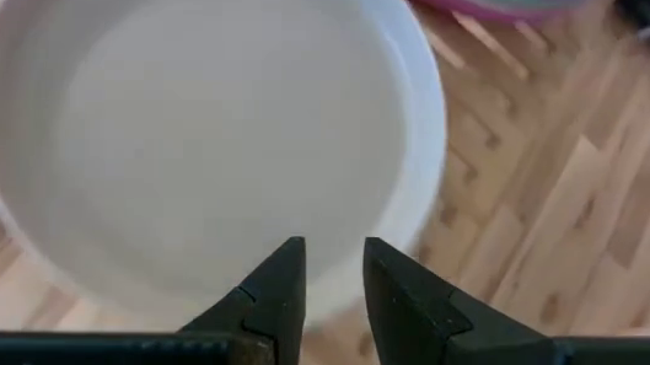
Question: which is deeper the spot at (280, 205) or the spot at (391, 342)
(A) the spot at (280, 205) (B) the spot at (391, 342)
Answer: A

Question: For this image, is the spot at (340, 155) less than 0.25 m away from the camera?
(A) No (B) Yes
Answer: B

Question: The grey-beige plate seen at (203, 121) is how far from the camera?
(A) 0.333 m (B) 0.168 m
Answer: B

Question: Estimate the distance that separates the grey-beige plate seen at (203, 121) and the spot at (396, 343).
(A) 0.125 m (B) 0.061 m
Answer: A

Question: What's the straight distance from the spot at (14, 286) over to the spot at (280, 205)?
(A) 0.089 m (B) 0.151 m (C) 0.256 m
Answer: C

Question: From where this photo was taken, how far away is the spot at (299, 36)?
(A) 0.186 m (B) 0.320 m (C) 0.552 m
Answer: A

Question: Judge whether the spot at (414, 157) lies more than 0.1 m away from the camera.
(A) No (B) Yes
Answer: B

